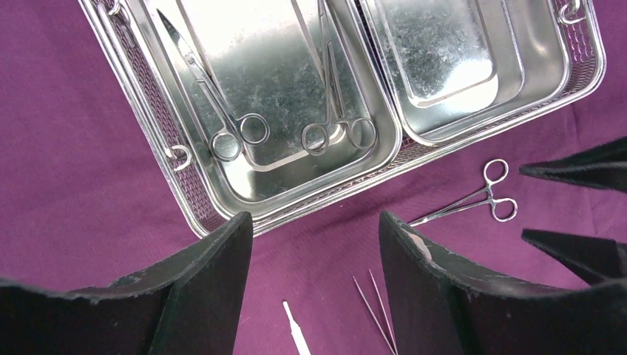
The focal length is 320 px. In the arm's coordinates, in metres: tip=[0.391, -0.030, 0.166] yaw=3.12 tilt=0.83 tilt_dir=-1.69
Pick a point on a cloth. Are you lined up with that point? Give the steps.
Cloth: pixel (92, 222)
Where the gripper would land, going straight down: (302, 195)
Error right in the picture ~ -0.183 m
Error up in the picture ~ -0.025 m
Picture right, in the arm's axes = (cos(yaw), sin(yaw)) = (cos(3.12), sin(3.12)) = (-1.000, 0.022)
Picture up, in the arm's axes = (-sin(yaw), cos(yaw)) = (-0.022, -1.000)
Move = error right * picture right + error up * picture up = -0.183 * (-1.000, 0.022) + (-0.025) * (-0.022, -1.000) = (0.184, 0.021) m
New position = tip + move = (0.391, -0.030) + (0.184, 0.021) = (0.575, -0.009) m
Distance to move = sqrt(0.184**2 + 0.021**2) = 0.185 m
Lined up (within 0.02 m)? 0.185 >= 0.02, so no
